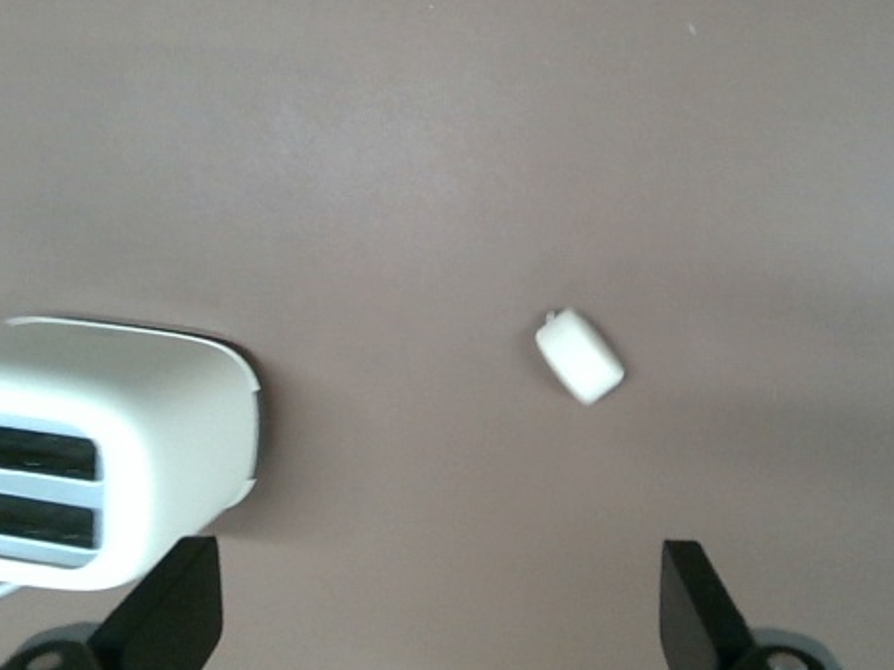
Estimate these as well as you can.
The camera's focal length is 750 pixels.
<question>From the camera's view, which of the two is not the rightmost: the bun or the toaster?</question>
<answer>the toaster</answer>
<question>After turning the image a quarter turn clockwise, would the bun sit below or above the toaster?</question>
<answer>below</answer>
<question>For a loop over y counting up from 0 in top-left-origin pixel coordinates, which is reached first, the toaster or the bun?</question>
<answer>the bun</answer>
